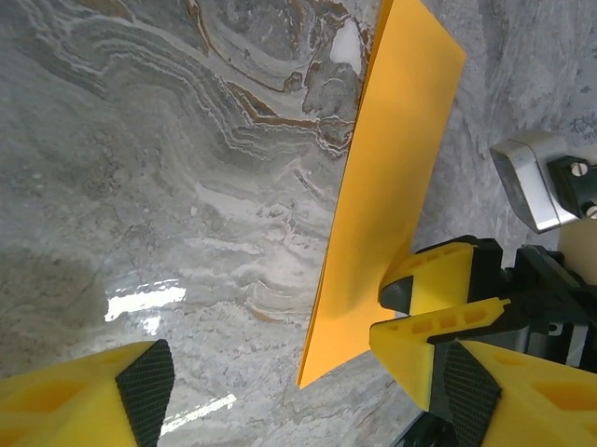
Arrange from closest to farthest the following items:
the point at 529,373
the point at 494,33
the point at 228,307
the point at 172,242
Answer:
1. the point at 529,373
2. the point at 172,242
3. the point at 228,307
4. the point at 494,33

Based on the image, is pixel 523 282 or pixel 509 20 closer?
pixel 523 282

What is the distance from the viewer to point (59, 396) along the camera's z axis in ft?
0.23

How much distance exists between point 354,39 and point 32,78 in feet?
0.37

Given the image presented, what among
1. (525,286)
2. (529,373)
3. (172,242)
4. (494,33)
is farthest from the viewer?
(494,33)

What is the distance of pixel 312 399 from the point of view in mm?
199

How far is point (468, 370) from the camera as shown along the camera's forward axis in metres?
0.08

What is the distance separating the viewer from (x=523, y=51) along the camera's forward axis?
32.1 cm

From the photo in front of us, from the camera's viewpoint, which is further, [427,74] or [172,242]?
[427,74]

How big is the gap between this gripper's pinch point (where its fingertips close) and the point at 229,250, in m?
0.05

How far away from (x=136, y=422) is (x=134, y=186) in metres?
0.06

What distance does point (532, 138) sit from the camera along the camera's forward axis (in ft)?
0.54

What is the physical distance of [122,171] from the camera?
9.2 centimetres

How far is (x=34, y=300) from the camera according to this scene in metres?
0.09

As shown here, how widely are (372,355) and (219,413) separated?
13.0 cm

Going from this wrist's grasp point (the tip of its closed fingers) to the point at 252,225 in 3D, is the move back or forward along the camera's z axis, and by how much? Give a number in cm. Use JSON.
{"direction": "forward", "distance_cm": 3.8}

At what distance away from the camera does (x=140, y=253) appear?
101 mm

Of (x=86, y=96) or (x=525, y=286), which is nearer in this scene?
(x=86, y=96)

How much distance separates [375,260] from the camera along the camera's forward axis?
212 millimetres

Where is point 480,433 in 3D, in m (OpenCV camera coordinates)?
(0.038, 0.044, 0.077)

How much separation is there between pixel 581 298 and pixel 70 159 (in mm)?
192

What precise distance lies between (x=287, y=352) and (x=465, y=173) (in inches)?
8.14

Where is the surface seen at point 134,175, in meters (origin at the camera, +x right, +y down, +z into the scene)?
(-0.044, -0.013, 0.095)

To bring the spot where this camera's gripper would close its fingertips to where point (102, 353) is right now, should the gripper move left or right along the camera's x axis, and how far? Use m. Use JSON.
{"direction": "left", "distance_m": 0.046}

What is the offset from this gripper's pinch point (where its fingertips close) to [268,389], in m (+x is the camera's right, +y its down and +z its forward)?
(-0.017, 0.040, 0.072)

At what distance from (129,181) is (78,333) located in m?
0.04

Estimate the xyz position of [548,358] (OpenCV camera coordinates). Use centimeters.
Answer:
(10.1, 5.5, 14.9)
